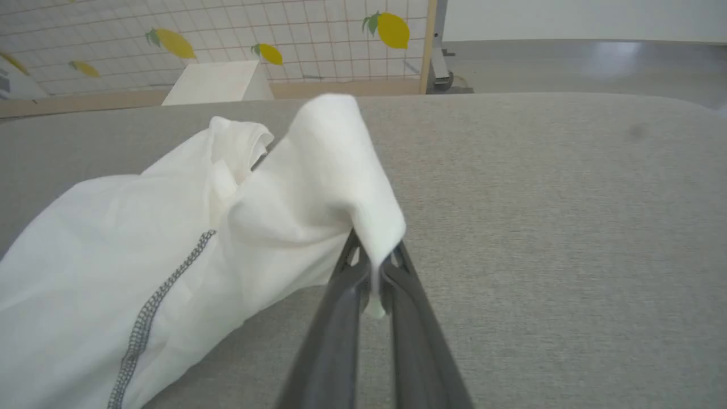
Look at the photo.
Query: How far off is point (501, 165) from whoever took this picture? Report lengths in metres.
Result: 0.256 meters
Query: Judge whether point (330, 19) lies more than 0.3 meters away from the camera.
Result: yes
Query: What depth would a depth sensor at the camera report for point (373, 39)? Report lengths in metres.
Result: 0.719 meters
